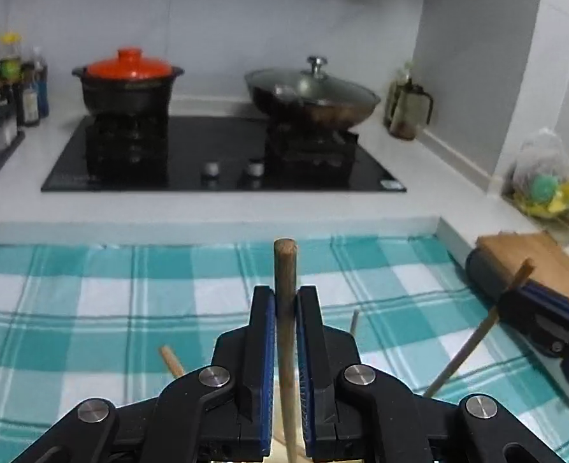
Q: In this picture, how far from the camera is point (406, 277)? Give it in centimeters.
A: About 66.8 cm from the camera.
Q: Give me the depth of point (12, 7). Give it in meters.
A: 0.753 m or so.
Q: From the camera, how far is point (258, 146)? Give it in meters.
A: Point (258, 146) sits about 0.907 m away.
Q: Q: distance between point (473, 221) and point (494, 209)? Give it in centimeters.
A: Roughly 12.1 cm in a straight line.
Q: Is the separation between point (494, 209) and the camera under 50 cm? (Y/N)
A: N
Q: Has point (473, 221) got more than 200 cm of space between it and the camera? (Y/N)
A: N
